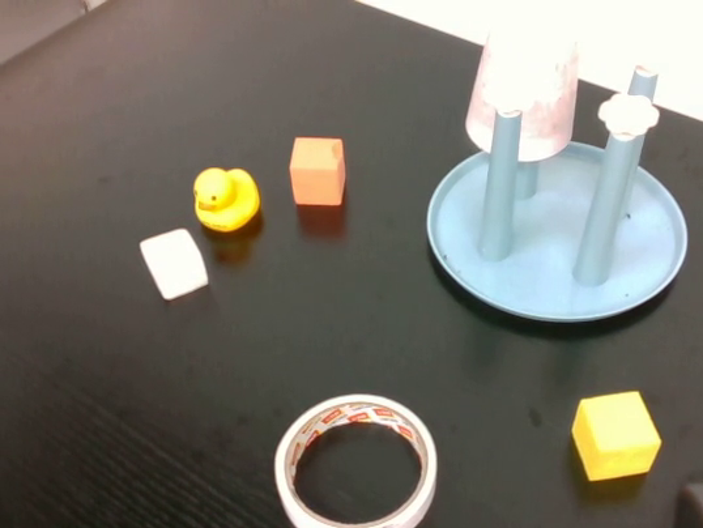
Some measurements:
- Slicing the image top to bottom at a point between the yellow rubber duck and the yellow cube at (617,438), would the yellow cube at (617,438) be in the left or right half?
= right
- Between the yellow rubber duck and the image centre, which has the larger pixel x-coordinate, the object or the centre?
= the centre
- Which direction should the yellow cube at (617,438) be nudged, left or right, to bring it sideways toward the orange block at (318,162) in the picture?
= left
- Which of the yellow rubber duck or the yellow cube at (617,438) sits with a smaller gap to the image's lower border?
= the yellow cube
